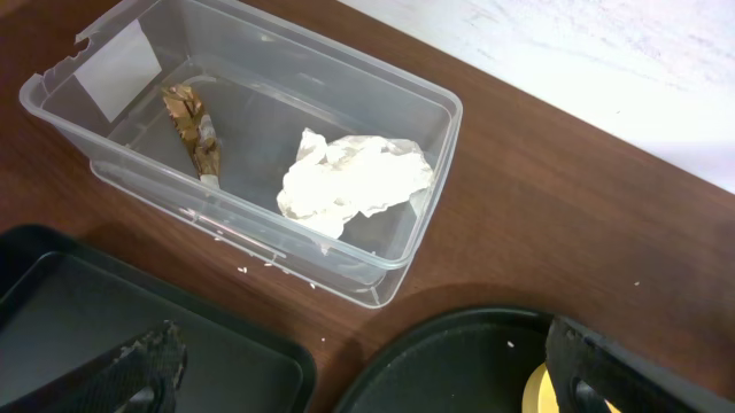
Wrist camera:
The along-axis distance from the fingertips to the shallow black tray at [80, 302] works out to 17.1 centimetres.
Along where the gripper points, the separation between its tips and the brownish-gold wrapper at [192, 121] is 31.3 centimetres.
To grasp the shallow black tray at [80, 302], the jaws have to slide left.
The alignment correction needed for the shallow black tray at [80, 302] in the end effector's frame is 24.0 centimetres left and 13.5 centimetres down.
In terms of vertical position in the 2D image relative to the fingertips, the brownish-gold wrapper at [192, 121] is further up.
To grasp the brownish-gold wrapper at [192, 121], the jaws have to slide left.
